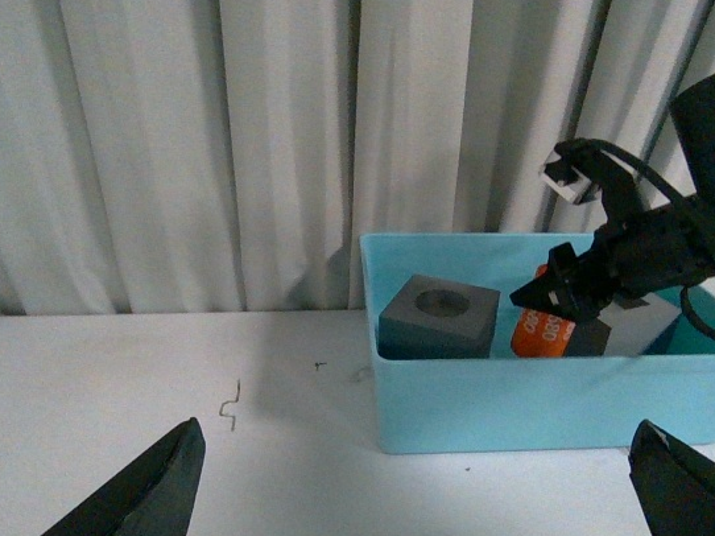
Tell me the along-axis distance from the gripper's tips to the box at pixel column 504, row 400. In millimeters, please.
237 millimetres from the fingertips.
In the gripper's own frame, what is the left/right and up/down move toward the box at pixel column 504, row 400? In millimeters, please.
Move the gripper 103 millimetres to the right and 187 millimetres down.
